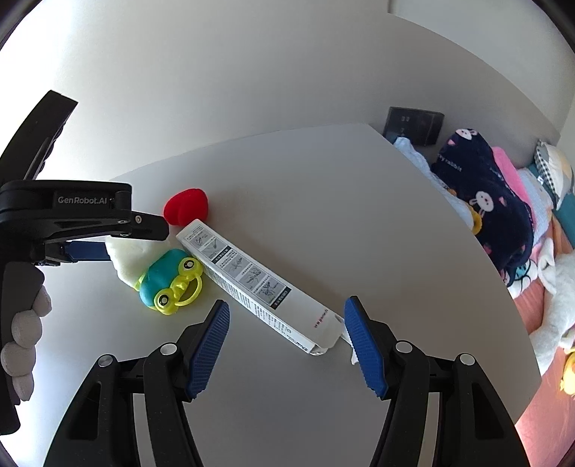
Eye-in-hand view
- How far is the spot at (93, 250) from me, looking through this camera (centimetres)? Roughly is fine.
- 16cm
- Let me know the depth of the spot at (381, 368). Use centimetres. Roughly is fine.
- 6cm
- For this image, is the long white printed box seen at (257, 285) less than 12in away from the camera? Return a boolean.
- true
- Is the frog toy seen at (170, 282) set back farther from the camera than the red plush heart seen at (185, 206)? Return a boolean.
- false
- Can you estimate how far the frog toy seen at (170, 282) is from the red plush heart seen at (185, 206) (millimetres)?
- 81mm
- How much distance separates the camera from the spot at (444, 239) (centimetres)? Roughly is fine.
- 22cm
